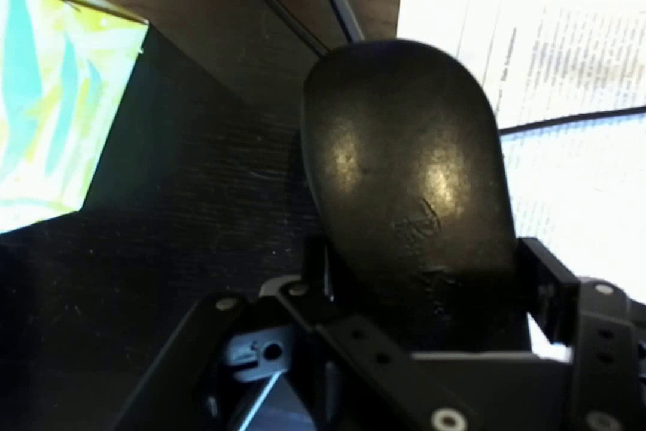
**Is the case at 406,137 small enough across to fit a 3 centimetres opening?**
nope

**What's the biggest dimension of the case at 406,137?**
approximately 10.8 centimetres

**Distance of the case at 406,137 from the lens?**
approximately 15.0 centimetres

